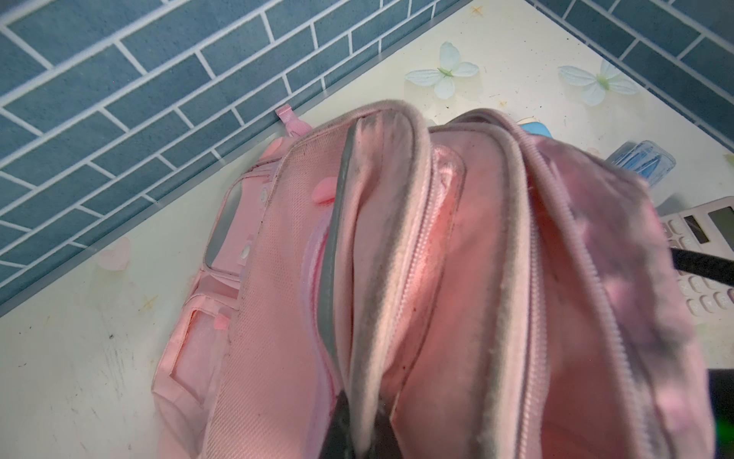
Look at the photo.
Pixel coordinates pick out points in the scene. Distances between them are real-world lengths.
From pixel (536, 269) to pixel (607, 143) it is 46 cm.
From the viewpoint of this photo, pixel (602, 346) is 7 cm away.
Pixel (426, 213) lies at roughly 9 cm from the camera.
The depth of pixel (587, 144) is 38 cm.
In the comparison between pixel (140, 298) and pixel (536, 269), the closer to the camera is pixel (536, 269).
